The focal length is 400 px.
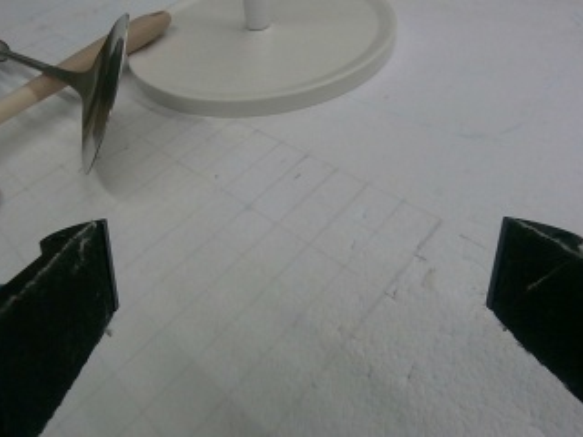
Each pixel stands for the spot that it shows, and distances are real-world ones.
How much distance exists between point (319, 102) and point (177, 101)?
9.3 centimetres

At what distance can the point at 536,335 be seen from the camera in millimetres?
80

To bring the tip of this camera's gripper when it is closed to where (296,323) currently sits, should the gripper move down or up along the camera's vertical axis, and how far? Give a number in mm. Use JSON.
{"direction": "down", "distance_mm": 35}

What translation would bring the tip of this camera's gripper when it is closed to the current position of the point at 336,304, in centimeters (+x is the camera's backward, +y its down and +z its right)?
(-4.9, 2.9, 1.8)

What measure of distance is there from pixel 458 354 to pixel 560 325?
0.079m

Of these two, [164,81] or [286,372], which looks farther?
[164,81]

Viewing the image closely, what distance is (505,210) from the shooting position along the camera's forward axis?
0.189m

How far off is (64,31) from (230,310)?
0.357 meters

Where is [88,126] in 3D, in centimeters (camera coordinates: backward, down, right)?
(-19.6, -4.8, -10.5)

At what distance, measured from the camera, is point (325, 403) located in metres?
0.138

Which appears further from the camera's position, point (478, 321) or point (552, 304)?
point (478, 321)

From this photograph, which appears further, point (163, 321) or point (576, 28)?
point (576, 28)

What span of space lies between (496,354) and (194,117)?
0.208 metres

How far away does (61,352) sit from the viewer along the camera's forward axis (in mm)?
66

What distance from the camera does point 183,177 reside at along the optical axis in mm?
217

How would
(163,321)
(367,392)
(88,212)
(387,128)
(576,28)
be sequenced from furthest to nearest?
1. (576,28)
2. (387,128)
3. (88,212)
4. (163,321)
5. (367,392)

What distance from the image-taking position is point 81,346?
0.237 ft

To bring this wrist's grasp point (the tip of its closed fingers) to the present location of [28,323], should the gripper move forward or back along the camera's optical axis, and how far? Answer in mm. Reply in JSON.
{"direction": "back", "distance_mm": 55}

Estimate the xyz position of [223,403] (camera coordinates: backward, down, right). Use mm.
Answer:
(-139, 66, -25)

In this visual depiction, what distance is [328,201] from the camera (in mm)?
199

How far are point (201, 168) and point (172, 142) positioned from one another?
3.3cm

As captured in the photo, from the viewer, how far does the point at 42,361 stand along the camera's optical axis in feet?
0.201

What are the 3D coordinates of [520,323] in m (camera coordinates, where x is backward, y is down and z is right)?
(-0.083, 0.021, 0.046)

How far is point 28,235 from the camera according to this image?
0.644ft

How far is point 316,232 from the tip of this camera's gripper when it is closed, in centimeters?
7.5

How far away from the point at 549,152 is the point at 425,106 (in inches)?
2.71

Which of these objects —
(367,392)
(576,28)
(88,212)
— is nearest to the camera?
(367,392)
